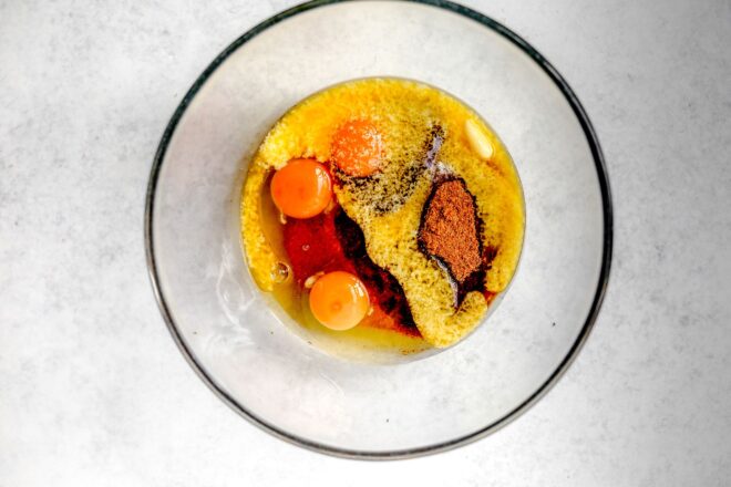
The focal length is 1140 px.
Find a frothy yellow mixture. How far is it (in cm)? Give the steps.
Pixel: (397, 192)
Edge pixels: (284, 116), (514, 269)
Apparent size = √((514 − 284)² + (269 − 116)²) = 276 px
Actual size ≈ 16.9 cm
Distance from the camera = focal length × actual size / apparent size = 1140 × 16.9 / 276 = 69.8 cm
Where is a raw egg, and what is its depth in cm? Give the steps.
Pixel: (339, 300)
Edge pixels: (313, 285), (364, 317)
Apparent size = √((364 − 313)² + (317 − 285)²) = 60 px
Actual size ≈ 3.7 cm
Distance from the camera = focal length × actual size / apparent size = 1140 × 3.7 / 60 = 70.3 cm
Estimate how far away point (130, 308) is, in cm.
73.1
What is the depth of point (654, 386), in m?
0.74
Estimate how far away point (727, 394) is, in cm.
74.7
